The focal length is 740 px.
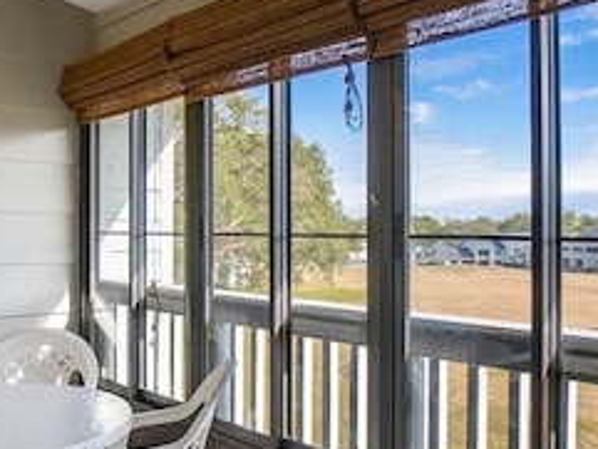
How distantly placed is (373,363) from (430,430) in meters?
0.31

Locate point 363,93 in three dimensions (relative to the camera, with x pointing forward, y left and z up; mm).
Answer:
(2588, -228, 463)

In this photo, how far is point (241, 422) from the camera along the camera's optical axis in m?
3.28

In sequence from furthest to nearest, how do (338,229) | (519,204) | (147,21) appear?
(147,21) → (338,229) → (519,204)

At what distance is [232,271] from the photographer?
3.30m

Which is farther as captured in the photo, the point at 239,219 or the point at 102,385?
the point at 102,385

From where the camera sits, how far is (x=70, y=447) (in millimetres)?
2012

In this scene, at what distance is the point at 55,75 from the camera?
4.13 metres

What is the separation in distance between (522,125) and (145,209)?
2.37 meters

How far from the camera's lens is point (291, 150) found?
2996 mm

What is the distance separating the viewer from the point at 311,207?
2.92 meters

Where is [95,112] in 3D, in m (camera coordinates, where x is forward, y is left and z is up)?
(3.97, 1.09, 0.60)

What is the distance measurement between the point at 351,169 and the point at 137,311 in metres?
1.78

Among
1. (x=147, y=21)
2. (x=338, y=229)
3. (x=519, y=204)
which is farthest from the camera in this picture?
(x=147, y=21)

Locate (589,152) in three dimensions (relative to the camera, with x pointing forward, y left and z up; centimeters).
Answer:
(199, -79, 20)

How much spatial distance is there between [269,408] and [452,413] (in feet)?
2.74

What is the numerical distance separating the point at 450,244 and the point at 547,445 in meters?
0.66

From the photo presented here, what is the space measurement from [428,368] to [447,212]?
56cm

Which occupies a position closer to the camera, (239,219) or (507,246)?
(507,246)

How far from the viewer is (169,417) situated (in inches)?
105

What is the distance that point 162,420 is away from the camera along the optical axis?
8.76 ft

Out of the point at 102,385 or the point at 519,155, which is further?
the point at 102,385

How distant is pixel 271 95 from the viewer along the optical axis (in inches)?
120
